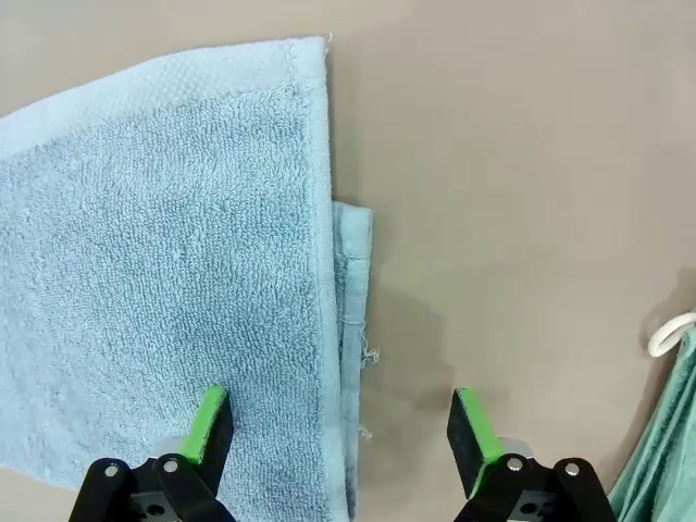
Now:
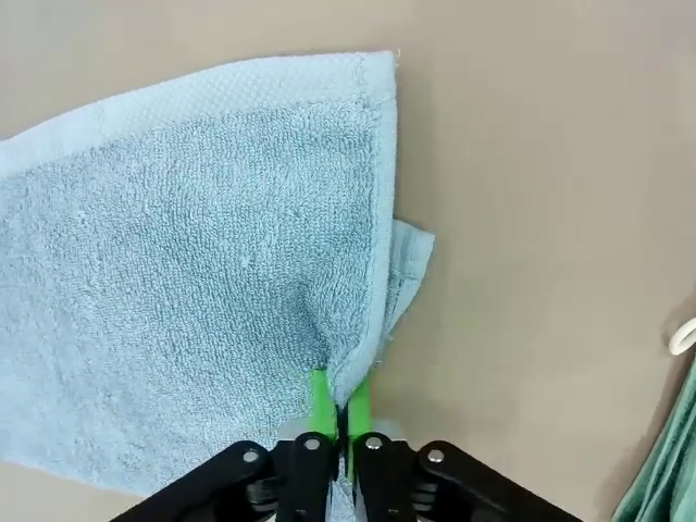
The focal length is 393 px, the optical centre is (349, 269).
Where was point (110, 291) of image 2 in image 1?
[52, 289]
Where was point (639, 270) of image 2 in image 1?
[615, 265]
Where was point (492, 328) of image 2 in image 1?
[449, 329]
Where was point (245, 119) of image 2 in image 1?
[175, 111]
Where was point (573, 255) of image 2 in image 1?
[539, 249]
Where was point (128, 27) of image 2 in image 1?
[72, 24]
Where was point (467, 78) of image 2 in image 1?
[415, 58]
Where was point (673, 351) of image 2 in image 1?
[653, 353]
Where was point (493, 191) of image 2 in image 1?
[446, 181]
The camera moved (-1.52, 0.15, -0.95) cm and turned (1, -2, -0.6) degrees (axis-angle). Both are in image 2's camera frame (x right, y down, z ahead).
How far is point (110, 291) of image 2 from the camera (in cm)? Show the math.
In image 1: (52, 289)
Lens distortion: too large to triangulate
Depth by eye ~ 13.5 cm
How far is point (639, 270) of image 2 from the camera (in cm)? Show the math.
In image 1: (615, 265)
Lens distortion: too large to triangulate
Depth by eye ~ 13.8 cm
